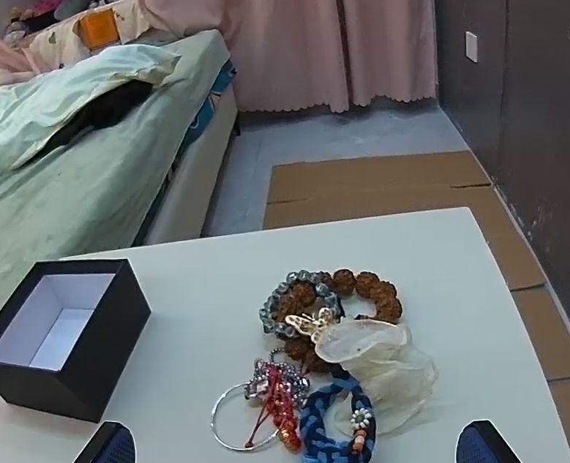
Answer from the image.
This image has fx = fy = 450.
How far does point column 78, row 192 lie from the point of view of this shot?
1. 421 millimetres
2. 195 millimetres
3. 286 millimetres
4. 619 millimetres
4
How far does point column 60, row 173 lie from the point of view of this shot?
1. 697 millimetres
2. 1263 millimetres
1
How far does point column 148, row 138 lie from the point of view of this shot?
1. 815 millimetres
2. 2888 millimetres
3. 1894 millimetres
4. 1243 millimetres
1
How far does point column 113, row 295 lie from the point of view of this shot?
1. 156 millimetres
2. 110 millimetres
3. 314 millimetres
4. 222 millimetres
3
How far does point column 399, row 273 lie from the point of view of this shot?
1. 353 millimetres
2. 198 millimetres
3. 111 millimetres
1
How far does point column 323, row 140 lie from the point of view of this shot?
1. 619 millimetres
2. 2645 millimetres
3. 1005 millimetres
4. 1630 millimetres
4
